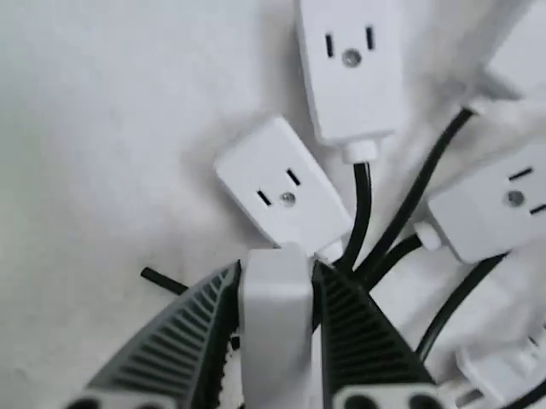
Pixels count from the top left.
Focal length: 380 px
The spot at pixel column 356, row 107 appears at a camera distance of 120 millimeters.
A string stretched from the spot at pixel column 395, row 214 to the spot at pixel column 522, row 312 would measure 66 millimeters.
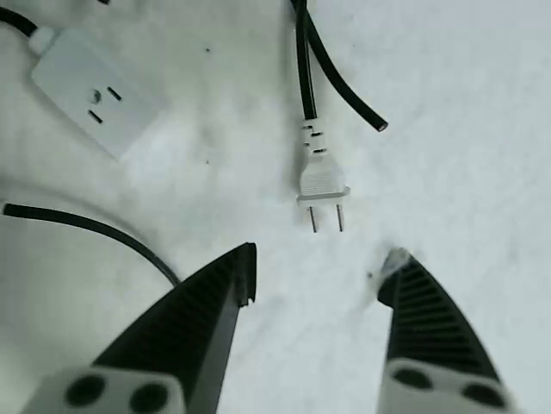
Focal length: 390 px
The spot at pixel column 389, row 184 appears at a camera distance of 187 millimeters.
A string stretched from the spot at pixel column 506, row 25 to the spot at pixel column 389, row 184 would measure 83 millimeters.
